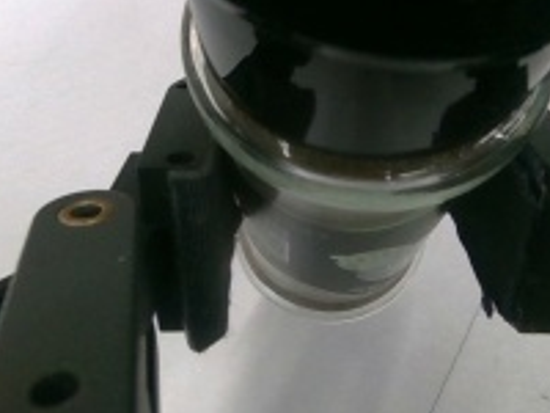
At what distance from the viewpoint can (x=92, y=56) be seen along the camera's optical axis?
0.659 ft

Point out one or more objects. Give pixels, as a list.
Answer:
- dark jar (369, 53)

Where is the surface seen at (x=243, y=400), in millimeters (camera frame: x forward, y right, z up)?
(163, -8, -52)

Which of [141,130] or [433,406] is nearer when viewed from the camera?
[433,406]

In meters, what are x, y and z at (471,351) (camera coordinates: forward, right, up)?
(0.166, 0.055, -0.040)

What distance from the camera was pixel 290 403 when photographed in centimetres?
16.2

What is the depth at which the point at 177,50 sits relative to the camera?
0.661ft

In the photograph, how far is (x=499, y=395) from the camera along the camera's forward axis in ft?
0.530

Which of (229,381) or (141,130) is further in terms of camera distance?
(141,130)

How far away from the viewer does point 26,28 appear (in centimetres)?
20.5

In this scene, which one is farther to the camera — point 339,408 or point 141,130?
point 141,130

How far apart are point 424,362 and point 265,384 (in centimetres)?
4.4

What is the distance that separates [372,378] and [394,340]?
0.040ft

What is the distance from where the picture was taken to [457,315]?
0.169 meters

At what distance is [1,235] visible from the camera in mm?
180

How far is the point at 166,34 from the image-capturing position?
0.204 m
